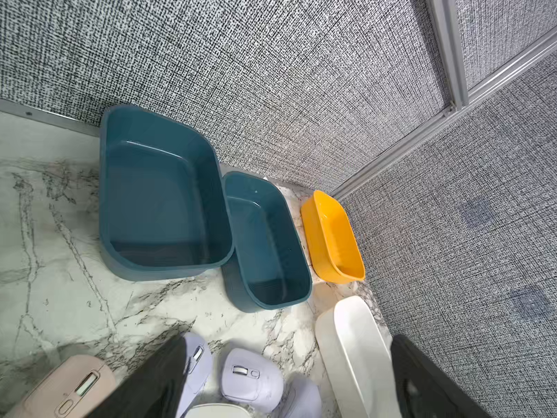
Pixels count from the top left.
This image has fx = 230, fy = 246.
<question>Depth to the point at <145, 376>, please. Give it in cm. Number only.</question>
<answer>7</answer>
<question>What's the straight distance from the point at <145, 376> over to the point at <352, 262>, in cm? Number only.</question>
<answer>63</answer>
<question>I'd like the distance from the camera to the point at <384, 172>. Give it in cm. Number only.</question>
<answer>80</answer>
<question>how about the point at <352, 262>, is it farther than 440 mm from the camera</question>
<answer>Yes.</answer>
